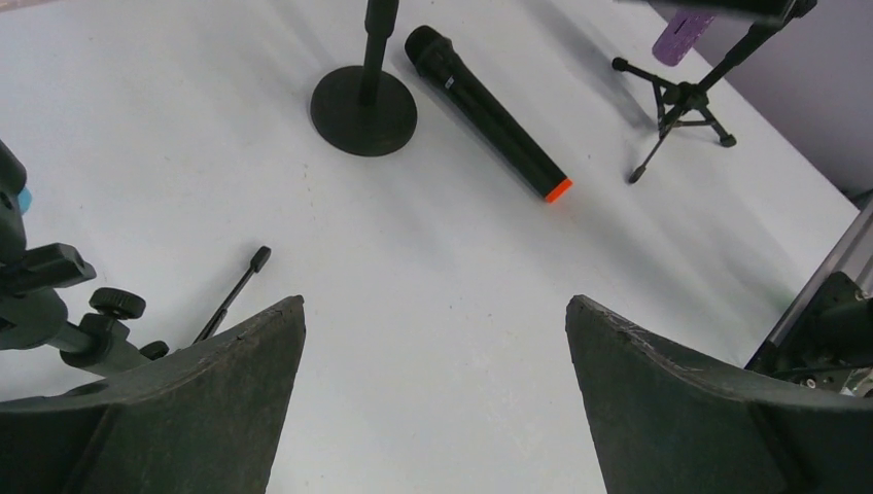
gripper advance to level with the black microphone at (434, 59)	38.0 cm
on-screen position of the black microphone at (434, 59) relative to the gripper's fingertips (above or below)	above
